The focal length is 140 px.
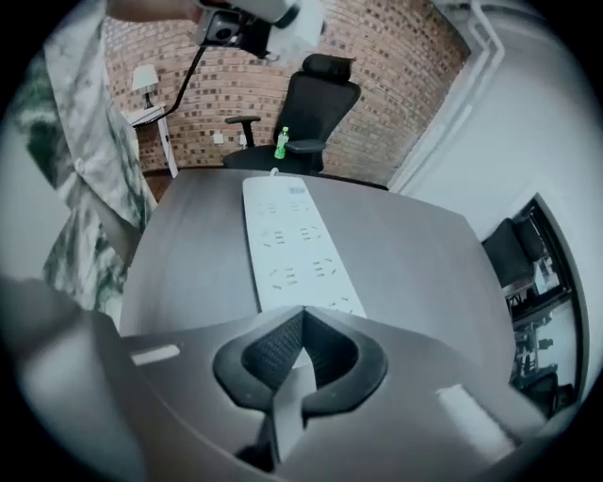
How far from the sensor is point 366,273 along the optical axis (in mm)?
162

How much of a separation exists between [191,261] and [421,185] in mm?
1933

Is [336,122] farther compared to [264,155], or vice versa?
[264,155]

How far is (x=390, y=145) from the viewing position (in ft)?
4.23

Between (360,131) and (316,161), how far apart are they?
81.1 centimetres

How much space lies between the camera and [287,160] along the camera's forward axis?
853 millimetres

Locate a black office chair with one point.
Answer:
(320,95)

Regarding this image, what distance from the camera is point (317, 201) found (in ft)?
0.71

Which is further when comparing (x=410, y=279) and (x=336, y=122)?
(x=336, y=122)

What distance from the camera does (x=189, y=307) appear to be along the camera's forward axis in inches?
3.94

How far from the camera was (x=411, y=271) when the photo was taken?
0.608 ft

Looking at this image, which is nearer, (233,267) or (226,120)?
(233,267)

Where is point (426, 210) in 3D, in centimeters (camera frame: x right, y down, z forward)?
(35.9, -7.9, 34.0)

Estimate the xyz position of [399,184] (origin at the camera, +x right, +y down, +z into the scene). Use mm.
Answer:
(1082, -596, 1401)

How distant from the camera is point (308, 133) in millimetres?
740

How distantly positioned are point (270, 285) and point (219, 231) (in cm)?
8.7

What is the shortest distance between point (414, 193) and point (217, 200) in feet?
6.27

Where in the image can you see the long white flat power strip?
[288,246]

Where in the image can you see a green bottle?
(280, 143)

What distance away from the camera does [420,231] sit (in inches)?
10.24
